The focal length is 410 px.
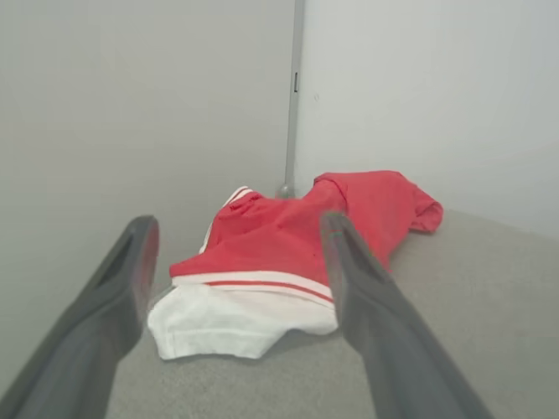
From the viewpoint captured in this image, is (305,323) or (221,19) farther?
(221,19)

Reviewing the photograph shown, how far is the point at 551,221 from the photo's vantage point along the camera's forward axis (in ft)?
2.12

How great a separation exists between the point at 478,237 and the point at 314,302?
25.1cm

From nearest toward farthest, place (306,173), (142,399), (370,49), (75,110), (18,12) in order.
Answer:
(142,399) < (18,12) < (75,110) < (370,49) < (306,173)

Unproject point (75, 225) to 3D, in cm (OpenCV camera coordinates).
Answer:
(-25.7, 2.1, 50.1)

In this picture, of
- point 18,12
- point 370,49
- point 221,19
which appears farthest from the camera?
point 370,49

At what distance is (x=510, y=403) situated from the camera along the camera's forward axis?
0.27 metres

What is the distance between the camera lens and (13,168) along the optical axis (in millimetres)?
422

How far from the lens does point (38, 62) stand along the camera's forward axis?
414 mm

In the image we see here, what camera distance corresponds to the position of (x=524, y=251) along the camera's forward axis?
0.45 metres

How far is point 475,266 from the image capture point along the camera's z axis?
41.0 centimetres

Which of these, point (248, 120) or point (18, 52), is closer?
point (18, 52)

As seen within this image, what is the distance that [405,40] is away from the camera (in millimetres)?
674

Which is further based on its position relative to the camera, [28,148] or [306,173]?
[306,173]

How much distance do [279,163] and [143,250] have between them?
0.75m

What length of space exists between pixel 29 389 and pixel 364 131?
757mm

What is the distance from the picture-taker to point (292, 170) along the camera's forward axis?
2.918 ft

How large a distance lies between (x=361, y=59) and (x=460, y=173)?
26.0 centimetres

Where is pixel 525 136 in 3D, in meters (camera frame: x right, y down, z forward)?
(0.368, -0.110, 0.627)

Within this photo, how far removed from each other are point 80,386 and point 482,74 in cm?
70.0

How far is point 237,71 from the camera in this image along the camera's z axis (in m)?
0.66

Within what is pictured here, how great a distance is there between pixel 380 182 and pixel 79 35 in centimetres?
36.7

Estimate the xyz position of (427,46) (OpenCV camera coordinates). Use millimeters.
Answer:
(233, -260, 658)
